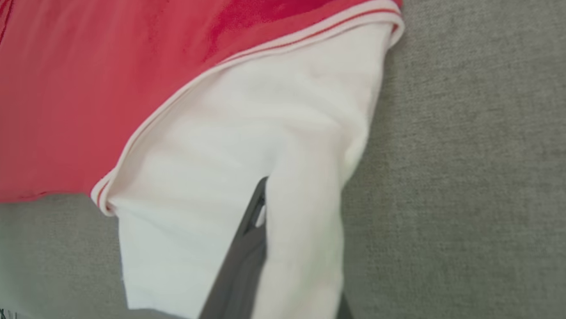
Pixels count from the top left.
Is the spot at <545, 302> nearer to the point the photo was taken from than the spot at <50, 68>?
yes
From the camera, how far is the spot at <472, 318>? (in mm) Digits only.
104
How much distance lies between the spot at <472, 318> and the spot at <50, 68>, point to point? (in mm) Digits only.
293
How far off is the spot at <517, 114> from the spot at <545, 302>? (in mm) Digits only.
58
